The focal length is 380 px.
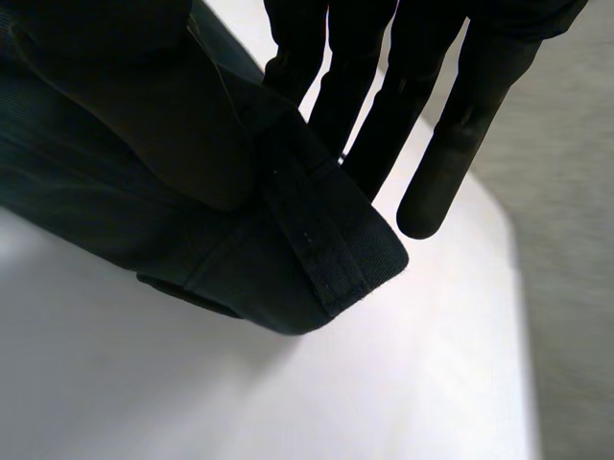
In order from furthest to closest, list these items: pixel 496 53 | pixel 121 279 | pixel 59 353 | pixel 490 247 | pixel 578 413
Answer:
pixel 578 413, pixel 490 247, pixel 121 279, pixel 59 353, pixel 496 53

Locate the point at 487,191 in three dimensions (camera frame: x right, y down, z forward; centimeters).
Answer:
(30.7, -6.0, 62.8)

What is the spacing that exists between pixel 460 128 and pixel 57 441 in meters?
0.158

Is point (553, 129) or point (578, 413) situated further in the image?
point (578, 413)

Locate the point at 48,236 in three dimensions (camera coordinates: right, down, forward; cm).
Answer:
(-9.7, 0.4, 14.3)

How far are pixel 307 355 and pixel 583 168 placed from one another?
57.4 centimetres

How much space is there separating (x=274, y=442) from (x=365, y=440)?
0.054 metres

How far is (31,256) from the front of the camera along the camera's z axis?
0.445 ft

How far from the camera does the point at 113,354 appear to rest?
0.136 metres

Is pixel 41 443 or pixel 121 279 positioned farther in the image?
pixel 121 279

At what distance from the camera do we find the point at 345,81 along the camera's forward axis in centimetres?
13.9

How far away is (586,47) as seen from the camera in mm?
496

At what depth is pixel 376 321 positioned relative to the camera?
24.4 cm

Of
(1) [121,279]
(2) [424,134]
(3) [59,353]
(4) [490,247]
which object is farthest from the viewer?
(2) [424,134]

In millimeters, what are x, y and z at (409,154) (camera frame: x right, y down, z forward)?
(130, -89, 466)

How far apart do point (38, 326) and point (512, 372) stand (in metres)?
0.349

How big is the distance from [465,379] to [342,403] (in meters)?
0.129

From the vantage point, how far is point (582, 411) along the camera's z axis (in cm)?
74.1

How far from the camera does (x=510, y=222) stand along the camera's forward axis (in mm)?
636

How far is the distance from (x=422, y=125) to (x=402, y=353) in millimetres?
442

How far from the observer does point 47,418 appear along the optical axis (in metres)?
0.115

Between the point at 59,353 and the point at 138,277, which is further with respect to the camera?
the point at 138,277

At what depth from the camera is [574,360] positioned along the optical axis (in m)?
0.701
